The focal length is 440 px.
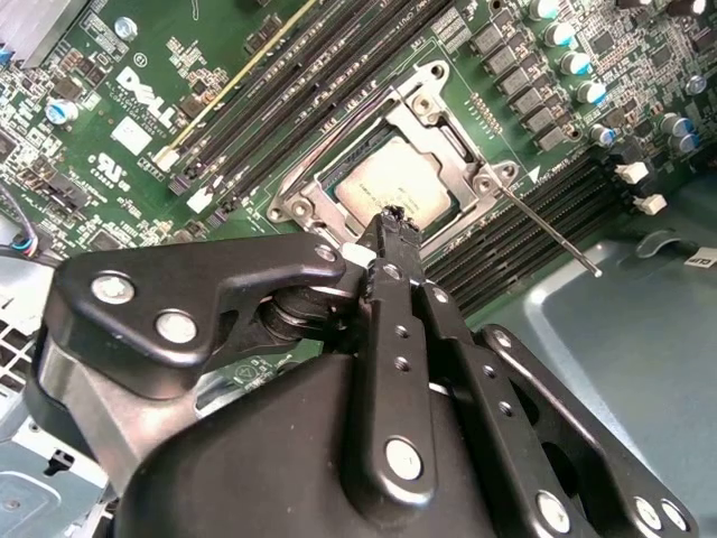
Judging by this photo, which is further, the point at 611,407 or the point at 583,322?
the point at 583,322

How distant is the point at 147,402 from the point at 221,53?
0.151 meters

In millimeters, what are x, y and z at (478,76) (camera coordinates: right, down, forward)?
(51, -79, 183)

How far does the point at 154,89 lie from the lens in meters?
0.181

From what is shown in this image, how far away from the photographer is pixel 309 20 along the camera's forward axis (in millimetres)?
170

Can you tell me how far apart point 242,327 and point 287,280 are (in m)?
0.015

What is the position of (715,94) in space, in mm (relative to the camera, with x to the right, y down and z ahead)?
(156, -75, 191)

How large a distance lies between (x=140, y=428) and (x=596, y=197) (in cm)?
21.3

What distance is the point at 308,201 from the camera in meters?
0.201

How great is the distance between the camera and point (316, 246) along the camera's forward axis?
0.385 ft

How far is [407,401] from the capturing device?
0.252 feet

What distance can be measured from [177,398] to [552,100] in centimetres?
18.6

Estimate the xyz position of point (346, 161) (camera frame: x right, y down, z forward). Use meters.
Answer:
(-0.005, -0.046, 0.195)

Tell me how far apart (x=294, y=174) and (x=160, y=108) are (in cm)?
6.1

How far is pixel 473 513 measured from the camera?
69 mm

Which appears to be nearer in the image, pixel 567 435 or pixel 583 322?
pixel 567 435

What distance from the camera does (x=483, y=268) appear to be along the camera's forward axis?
22.7cm

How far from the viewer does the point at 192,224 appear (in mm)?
210

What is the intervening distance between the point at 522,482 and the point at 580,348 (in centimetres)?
14.7

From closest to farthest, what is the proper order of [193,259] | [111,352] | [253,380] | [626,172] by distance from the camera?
[111,352] → [193,259] → [626,172] → [253,380]

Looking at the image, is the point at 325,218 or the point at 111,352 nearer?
the point at 111,352

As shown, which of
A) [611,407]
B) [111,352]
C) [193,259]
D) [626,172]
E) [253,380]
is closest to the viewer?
[111,352]

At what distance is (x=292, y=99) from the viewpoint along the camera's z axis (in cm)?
18.2
